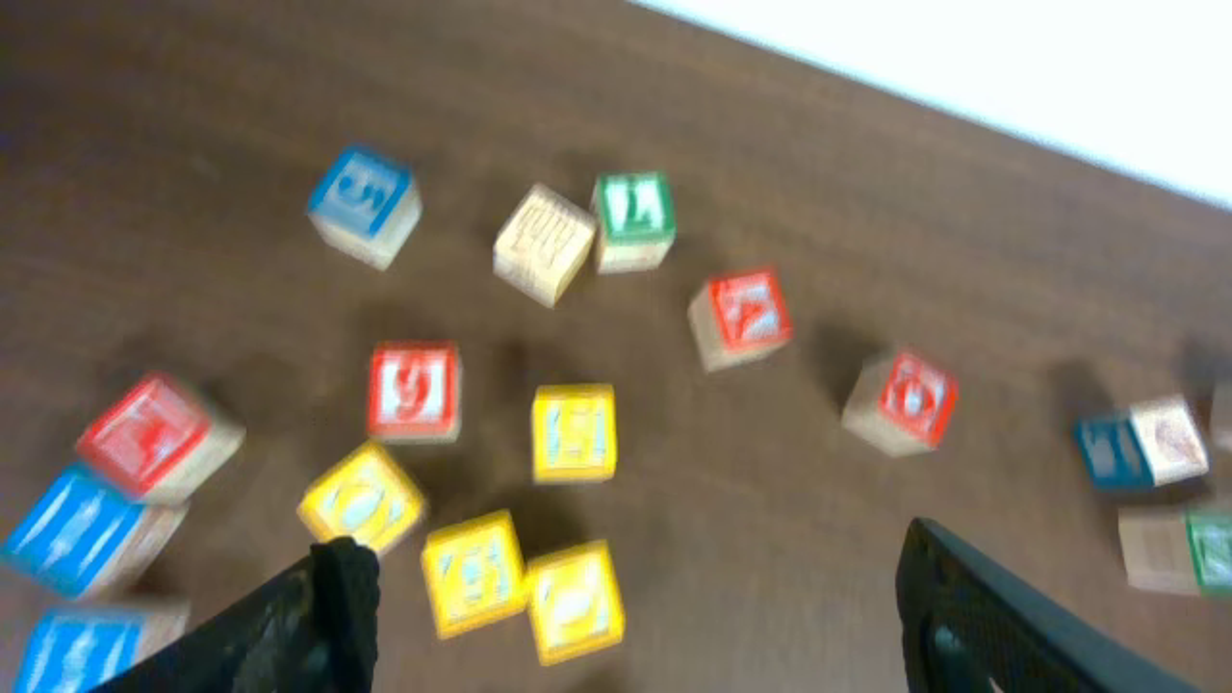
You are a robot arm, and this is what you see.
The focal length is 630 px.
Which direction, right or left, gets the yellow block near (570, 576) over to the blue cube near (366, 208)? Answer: left
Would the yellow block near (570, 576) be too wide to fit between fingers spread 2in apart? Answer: No.
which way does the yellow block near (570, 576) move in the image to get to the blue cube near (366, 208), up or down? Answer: up
